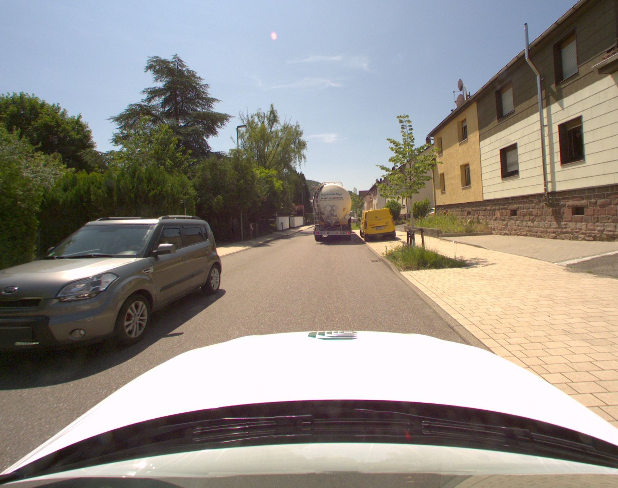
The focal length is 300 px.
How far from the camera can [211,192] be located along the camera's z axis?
2001 cm

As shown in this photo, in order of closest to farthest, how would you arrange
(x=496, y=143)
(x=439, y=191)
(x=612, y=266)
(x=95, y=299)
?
(x=95, y=299)
(x=612, y=266)
(x=496, y=143)
(x=439, y=191)

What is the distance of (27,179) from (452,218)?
19.0 metres

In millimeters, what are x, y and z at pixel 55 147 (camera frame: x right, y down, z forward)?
(-24166, -9220, 29827)

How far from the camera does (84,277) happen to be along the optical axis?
3.96 meters

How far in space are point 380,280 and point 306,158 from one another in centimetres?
3457

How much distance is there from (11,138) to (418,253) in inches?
1058

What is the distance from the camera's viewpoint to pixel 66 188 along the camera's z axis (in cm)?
1300

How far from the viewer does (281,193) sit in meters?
28.8

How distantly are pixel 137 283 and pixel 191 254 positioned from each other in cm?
146

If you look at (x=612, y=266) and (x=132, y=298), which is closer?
(x=132, y=298)

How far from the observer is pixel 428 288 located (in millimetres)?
6160

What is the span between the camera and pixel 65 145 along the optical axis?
3067cm

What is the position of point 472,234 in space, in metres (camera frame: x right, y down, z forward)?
(8.81, -0.51, 15.63)

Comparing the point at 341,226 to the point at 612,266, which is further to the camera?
the point at 341,226

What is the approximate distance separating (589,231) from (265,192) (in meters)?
19.8

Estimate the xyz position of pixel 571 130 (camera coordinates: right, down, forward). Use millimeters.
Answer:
(9195, -3908, 9642)

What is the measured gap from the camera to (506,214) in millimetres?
13963

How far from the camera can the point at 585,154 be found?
28.9 ft

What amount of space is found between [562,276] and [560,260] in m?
1.80

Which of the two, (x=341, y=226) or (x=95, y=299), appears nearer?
(x=95, y=299)

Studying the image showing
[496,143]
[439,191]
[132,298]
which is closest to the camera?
[132,298]

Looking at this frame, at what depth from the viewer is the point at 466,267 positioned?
309 inches
